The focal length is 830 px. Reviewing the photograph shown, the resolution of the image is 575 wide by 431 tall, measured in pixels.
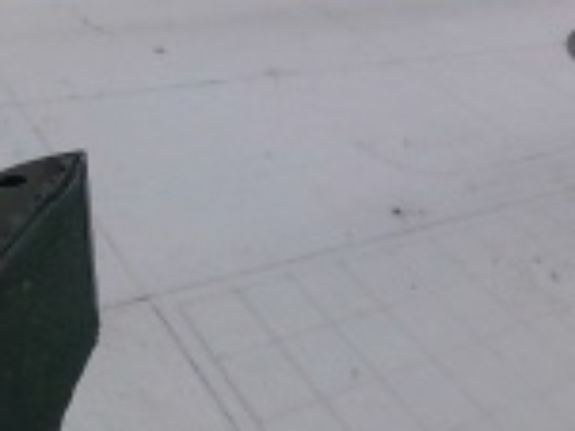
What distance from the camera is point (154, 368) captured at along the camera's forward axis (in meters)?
0.22

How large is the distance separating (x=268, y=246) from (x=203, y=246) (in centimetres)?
2.2

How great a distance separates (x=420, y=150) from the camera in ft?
1.15

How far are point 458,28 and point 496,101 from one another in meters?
0.10

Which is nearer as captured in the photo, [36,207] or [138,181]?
[36,207]

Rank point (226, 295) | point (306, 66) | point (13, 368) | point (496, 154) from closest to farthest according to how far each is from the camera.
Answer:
point (13, 368) < point (226, 295) < point (496, 154) < point (306, 66)

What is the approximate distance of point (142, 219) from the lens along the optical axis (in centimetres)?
28.0

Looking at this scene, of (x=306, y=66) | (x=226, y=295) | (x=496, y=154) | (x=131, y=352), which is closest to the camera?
(x=131, y=352)

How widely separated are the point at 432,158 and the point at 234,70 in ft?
0.35

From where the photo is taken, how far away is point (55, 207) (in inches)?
3.47

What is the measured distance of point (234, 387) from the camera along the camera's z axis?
0.22m

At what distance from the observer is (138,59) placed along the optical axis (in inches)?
15.19

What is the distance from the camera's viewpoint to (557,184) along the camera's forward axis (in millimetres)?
347

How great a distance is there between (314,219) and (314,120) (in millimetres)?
78

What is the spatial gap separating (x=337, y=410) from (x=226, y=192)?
10.6 cm

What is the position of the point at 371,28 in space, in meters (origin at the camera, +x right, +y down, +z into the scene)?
(0.048, -0.107, 0.467)

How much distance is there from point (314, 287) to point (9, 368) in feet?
0.62

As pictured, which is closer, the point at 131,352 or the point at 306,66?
the point at 131,352

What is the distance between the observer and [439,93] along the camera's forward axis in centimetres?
40.7

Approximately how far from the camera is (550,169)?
357 mm

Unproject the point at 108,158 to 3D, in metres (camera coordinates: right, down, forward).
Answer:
(-0.067, -0.022, 0.309)

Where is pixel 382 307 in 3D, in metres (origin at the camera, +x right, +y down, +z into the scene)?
(0.030, 0.028, 0.262)

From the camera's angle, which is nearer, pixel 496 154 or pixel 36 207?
pixel 36 207
